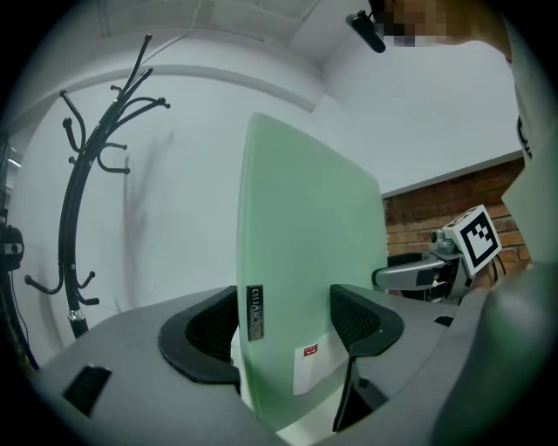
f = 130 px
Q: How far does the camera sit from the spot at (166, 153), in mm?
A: roughly 389 mm
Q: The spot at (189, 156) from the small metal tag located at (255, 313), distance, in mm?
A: roughly 592 mm
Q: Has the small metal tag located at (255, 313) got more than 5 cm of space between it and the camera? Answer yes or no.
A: yes
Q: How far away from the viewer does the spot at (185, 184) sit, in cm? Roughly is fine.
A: roughly 42 cm
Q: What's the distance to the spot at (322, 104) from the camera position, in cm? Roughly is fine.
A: roughly 72 cm
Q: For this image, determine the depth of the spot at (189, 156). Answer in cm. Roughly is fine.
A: roughly 43 cm
